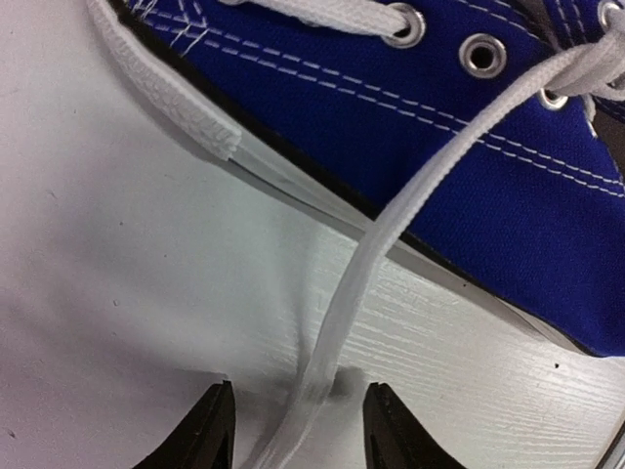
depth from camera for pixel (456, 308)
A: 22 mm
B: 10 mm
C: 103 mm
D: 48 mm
C
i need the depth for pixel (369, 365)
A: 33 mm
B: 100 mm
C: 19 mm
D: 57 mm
B
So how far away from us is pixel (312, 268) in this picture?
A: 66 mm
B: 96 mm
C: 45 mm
B
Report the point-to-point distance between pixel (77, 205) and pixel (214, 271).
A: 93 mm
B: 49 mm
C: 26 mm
B
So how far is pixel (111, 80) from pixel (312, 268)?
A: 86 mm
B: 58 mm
A
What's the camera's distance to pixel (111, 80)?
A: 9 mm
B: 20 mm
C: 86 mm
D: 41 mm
C
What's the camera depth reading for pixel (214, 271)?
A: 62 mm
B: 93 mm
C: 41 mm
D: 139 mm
B
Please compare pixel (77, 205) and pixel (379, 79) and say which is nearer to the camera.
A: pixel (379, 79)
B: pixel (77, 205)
A
